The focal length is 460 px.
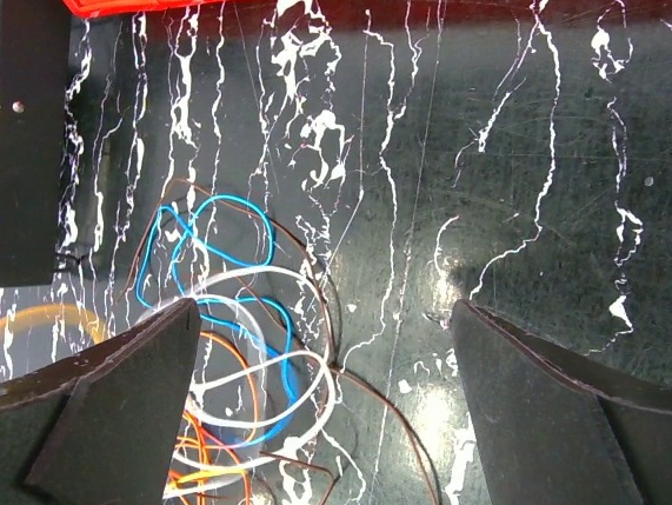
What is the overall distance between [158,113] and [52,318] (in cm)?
25.5

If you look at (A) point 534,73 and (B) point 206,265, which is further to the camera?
(B) point 206,265

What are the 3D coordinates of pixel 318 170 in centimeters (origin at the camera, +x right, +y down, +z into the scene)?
(-1.0, -4.7, 26.0)

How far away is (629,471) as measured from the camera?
0.206 ft

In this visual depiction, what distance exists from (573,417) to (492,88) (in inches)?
6.45

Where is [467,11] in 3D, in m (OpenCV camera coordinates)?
(0.060, -0.110, 0.209)

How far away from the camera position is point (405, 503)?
0.762ft

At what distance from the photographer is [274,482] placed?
28.4 centimetres

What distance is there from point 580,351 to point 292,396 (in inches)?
6.25

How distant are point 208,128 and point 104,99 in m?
0.147

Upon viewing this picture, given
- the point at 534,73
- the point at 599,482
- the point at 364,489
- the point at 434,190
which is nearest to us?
the point at 599,482

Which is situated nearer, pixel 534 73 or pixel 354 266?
pixel 534 73

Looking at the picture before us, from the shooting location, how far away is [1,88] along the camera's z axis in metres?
0.352

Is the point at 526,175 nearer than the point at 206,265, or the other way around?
the point at 526,175

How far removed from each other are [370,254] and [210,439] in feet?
0.599

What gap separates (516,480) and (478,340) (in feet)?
0.116

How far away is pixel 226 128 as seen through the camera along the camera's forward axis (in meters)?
0.303

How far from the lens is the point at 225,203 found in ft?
0.987

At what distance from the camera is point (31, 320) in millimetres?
487

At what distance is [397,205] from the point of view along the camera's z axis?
0.759 ft

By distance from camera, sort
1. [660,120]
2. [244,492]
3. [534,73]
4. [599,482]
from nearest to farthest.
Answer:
[599,482], [660,120], [534,73], [244,492]

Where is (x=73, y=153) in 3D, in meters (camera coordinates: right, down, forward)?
(-0.247, -0.093, 0.426)

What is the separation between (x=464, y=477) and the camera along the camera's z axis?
0.703 ft
